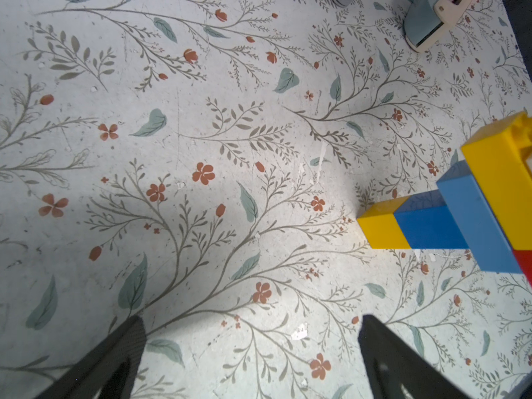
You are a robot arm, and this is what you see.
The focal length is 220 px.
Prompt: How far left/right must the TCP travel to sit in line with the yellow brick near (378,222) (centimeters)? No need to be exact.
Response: Right 11 centimetres.

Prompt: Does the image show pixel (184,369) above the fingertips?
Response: Nope.

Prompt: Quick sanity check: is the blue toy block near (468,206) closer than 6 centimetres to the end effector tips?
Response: Nope.

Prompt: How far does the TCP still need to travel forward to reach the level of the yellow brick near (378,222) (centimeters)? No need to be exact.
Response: ~11 centimetres.

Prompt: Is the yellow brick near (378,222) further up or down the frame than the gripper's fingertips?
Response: Up.

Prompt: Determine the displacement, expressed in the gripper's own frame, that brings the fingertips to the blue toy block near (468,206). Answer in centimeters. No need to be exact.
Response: Right 13 centimetres, up 2 centimetres, forward 6 centimetres.

